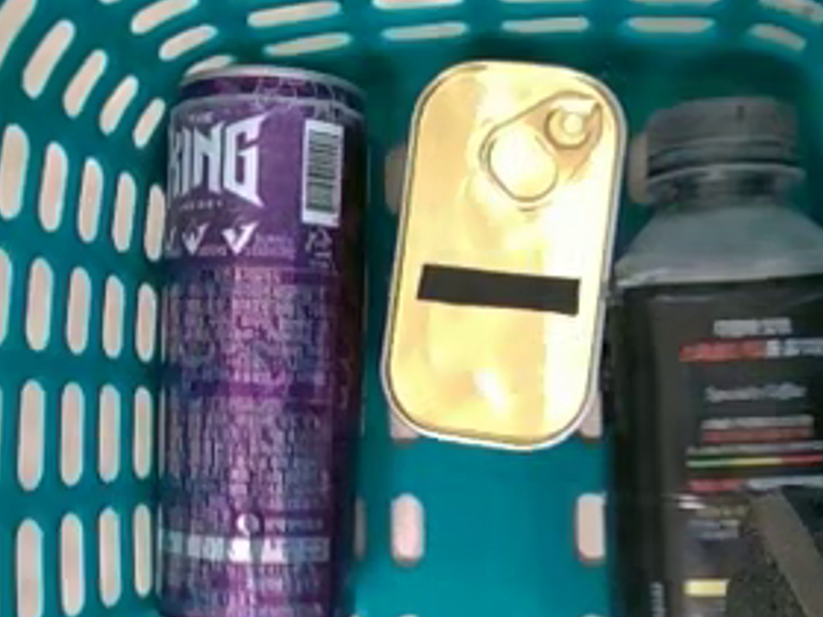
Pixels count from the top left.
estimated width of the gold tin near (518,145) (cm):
5
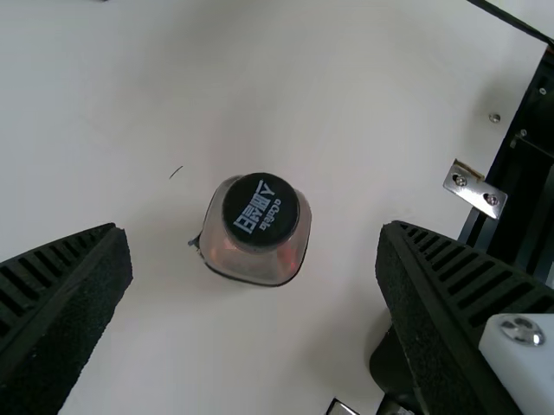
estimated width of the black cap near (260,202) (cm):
4
